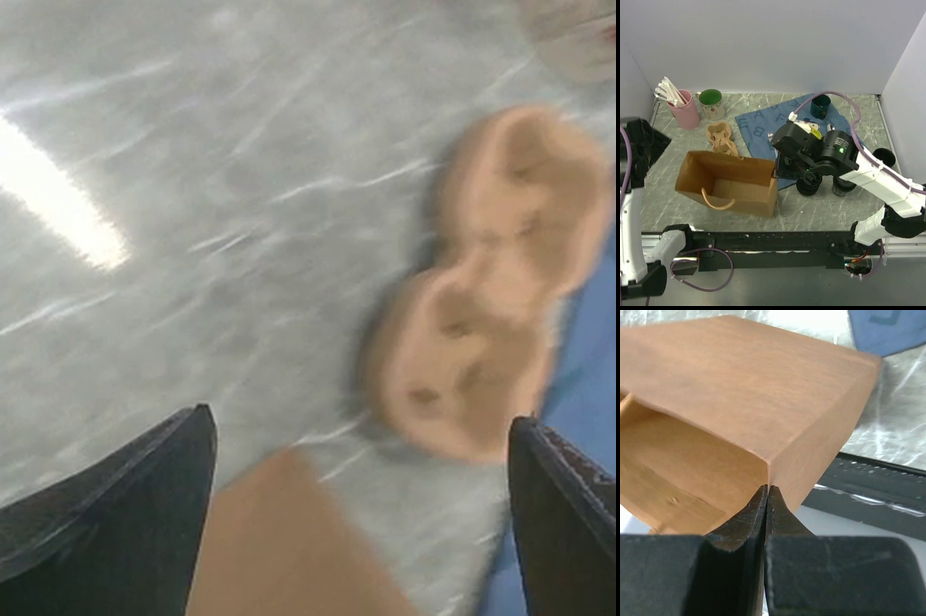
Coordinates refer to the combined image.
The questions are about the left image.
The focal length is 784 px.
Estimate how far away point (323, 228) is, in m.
0.479
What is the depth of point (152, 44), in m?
0.428
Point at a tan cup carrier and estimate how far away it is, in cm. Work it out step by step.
Position in the image: (493, 302)
Edge pixels: (417, 448), (568, 120)
Size in pixels = sqrt((568 - 417)^2 + (448 - 120)^2) = 361 px
Real size ≈ 21.8 cm
Distance = focal length * real size / size in pixels = 784 * 21.8 / 361 = 47.3 cm
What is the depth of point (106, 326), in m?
0.423
